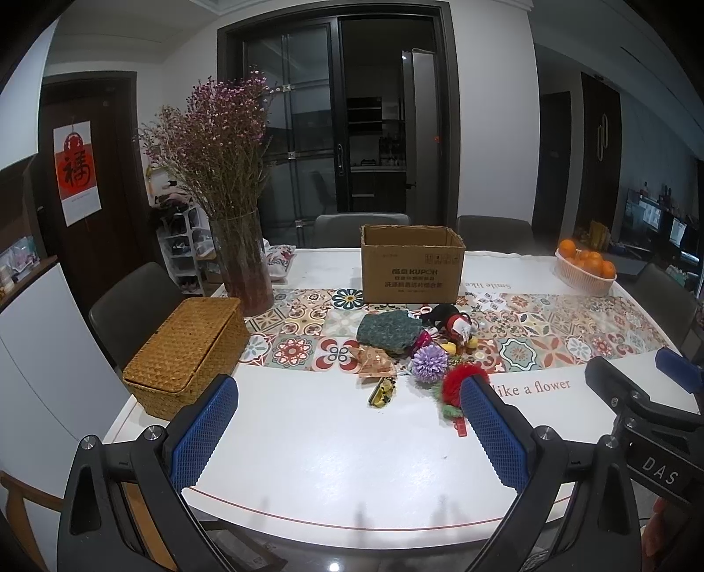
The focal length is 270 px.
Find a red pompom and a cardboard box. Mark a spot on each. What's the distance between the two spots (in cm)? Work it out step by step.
Red pompom: at (458, 374), depth: about 37.6 cm
Cardboard box: at (409, 265), depth: about 58.8 cm
Gap in the image plane: about 19.2 cm
Depth gap = 58.8 - 37.6 = 21.2 cm
Straight-line distance = sqrt(gap in the image plane^2 + depth gap^2) = sqrt(19.2^2 + 21.2^2) = 28.6 cm
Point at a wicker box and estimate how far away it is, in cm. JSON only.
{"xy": [201, 342], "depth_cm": 41.0}
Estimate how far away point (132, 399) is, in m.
0.39
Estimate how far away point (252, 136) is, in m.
0.45
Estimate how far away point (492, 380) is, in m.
0.42
